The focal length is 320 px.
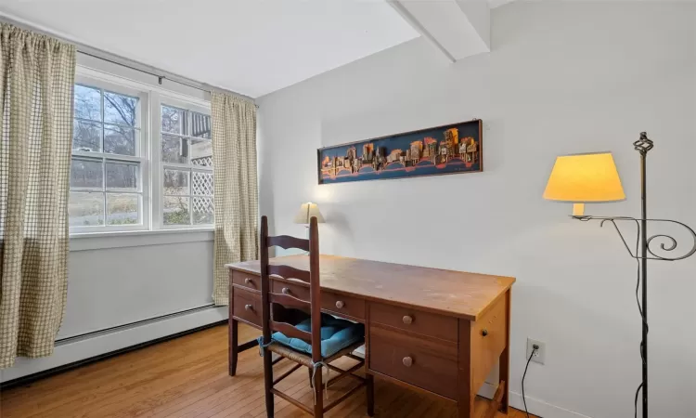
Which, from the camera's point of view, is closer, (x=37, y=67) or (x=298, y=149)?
(x=37, y=67)

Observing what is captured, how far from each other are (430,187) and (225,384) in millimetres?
1879

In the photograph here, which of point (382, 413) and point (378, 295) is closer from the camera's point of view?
point (378, 295)

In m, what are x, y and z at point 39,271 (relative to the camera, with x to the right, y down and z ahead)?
(-1.99, 0.40, 2.04)

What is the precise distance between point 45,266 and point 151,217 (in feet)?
2.69

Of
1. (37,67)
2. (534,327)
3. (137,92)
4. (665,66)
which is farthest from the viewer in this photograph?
(137,92)

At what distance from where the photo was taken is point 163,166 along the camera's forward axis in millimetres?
2861

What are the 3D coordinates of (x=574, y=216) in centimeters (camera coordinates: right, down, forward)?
(107, 4, 149)

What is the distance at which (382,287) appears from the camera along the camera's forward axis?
159 cm

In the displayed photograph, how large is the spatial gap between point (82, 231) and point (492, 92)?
119 inches

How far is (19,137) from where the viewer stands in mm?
1963

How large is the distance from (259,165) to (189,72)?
3.46ft

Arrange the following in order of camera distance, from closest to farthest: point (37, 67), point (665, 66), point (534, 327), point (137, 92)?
1. point (665, 66)
2. point (534, 327)
3. point (37, 67)
4. point (137, 92)

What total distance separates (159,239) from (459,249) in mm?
2444

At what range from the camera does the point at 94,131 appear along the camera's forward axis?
2477 millimetres

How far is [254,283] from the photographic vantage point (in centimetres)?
204

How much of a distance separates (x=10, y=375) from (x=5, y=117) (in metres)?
1.63

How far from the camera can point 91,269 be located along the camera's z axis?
2.38 metres

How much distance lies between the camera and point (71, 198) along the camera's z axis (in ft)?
7.79

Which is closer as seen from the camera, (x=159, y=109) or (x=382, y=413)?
(x=382, y=413)

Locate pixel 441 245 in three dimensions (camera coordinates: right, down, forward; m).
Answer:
(0.61, 0.24, 2.07)

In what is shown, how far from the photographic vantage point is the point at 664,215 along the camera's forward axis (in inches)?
56.5

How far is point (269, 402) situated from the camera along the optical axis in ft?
5.54
